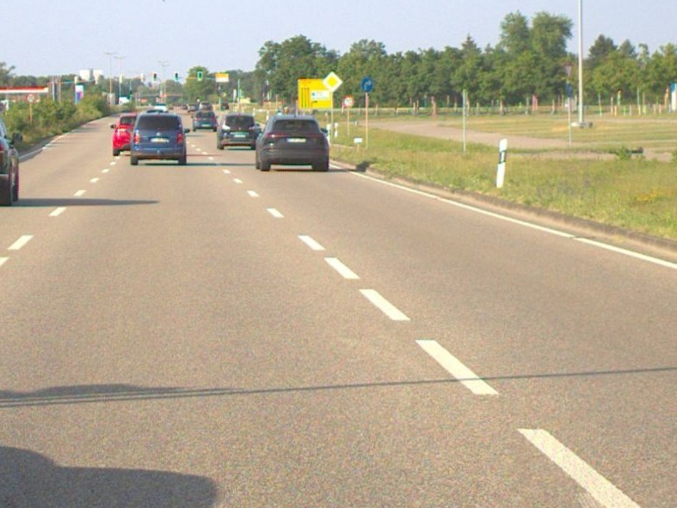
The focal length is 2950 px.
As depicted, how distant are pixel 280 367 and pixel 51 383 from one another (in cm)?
176

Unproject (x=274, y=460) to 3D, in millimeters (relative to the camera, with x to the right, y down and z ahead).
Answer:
(-285, 913, 13183)

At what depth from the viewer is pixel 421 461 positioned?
520 inches

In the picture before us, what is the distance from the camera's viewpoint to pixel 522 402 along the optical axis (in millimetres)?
16079

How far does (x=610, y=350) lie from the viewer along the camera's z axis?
64.7 feet

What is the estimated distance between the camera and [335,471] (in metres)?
12.8

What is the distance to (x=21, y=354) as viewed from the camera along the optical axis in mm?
18816

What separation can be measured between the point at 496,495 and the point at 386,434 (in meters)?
2.39

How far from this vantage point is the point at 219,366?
1817 cm

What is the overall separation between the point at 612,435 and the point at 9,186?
35.3 metres

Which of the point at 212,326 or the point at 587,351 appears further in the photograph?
the point at 212,326

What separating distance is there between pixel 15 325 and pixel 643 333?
14.9 feet

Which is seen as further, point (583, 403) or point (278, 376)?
point (278, 376)

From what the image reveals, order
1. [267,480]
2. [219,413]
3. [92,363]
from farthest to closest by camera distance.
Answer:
[92,363] > [219,413] > [267,480]

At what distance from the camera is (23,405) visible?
15.5m

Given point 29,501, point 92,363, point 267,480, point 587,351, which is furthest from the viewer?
point 587,351

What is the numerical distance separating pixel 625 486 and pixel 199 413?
345cm

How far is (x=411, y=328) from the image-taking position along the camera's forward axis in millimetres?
21518

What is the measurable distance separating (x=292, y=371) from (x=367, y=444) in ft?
12.8

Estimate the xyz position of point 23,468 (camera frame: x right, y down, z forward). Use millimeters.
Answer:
(-1375, 932, 12868)

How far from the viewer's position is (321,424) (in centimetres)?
1489

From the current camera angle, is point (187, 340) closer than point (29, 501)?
No

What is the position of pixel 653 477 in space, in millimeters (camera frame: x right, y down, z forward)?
(1356, 956, 12847)
